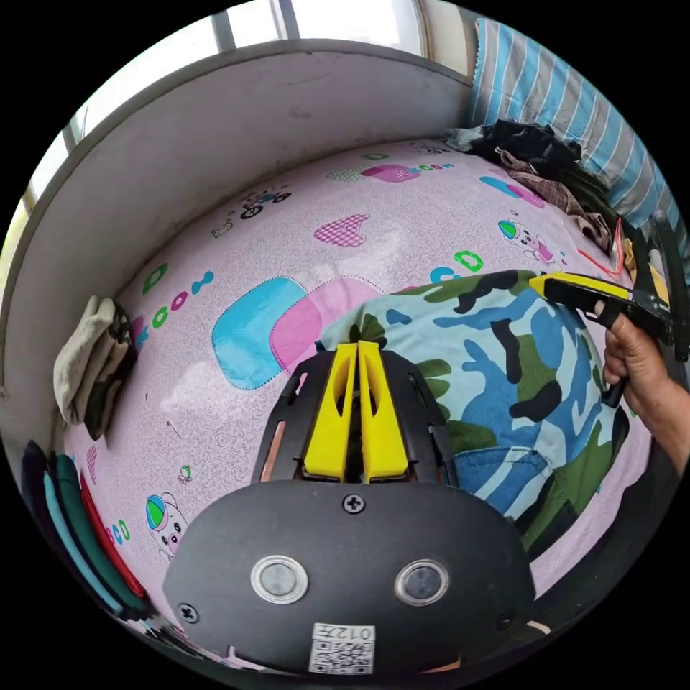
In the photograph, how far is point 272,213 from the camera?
1.163ft

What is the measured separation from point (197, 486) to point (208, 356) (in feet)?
0.529

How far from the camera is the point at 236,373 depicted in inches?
8.37

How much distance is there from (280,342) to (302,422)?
0.160 meters

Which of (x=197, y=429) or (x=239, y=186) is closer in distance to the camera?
(x=197, y=429)

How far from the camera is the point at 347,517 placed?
44 mm

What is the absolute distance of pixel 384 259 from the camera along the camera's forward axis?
0.256 meters

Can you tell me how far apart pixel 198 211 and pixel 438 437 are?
73.1 centimetres

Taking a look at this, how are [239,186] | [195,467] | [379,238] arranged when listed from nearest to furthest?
[195,467], [379,238], [239,186]

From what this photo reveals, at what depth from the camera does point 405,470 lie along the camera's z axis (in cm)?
6.1

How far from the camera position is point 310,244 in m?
0.287

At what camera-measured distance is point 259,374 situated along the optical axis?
0.208 metres

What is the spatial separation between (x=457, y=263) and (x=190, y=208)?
0.683 metres

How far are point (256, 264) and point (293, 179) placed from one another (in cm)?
38.1

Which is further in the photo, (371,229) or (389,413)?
(371,229)

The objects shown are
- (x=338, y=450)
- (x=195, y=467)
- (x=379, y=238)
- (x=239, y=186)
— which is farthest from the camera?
(x=239, y=186)

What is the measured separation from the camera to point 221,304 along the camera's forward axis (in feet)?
0.857

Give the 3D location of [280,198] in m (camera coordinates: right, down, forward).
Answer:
(-0.158, -0.364, 0.388)

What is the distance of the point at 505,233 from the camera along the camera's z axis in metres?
0.268

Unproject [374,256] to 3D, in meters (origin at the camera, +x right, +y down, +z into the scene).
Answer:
(0.037, -0.130, 0.261)

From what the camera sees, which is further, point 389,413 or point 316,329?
point 316,329

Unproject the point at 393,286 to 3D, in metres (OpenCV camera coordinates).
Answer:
(0.056, -0.078, 0.235)

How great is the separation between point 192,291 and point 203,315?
81 mm
